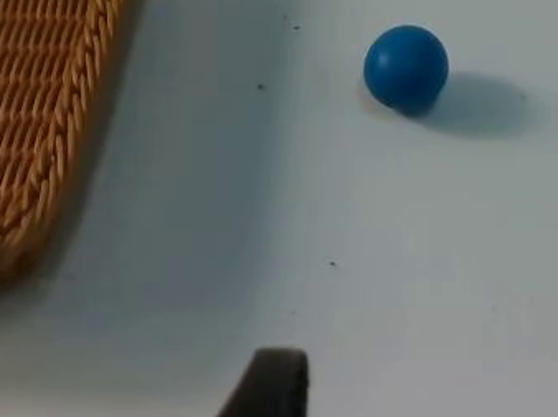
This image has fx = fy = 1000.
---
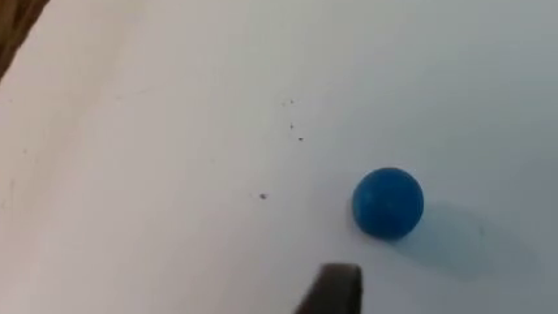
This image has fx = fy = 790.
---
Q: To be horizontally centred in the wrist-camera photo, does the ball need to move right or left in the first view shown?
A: left
